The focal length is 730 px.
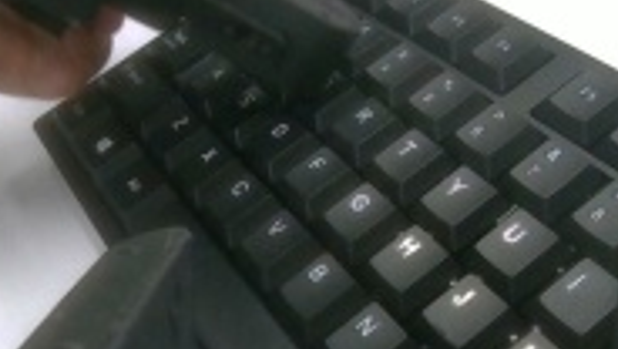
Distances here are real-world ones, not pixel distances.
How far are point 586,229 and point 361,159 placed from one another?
2.37 inches

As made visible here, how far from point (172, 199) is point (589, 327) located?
0.112 m

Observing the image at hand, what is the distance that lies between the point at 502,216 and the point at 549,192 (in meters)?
0.012

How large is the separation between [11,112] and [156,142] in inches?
3.80

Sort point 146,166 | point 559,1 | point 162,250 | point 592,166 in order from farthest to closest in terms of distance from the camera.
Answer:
1. point 559,1
2. point 146,166
3. point 592,166
4. point 162,250

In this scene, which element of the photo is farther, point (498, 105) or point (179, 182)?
point (179, 182)

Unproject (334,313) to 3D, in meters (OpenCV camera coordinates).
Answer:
(0.006, 0.031, 0.159)

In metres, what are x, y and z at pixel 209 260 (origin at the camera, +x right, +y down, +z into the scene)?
(-0.024, 0.021, 0.181)

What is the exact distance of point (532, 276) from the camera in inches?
5.85

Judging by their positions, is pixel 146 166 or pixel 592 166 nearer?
pixel 592 166

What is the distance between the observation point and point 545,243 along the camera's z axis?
0.151m

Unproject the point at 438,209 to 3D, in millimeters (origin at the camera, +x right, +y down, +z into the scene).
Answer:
(30, 8, 165)

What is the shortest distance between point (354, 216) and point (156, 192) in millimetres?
61

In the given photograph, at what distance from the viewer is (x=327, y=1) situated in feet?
0.662

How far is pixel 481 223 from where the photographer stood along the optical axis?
0.162m

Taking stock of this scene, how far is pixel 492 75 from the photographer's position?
190mm

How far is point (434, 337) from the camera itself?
0.483ft

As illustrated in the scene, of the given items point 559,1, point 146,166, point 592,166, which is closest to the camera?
point 592,166

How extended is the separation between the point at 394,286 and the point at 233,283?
0.132ft

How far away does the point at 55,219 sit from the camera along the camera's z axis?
23.5 centimetres

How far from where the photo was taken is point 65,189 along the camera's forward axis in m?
0.244

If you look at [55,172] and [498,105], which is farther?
[55,172]

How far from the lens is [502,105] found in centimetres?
18.0
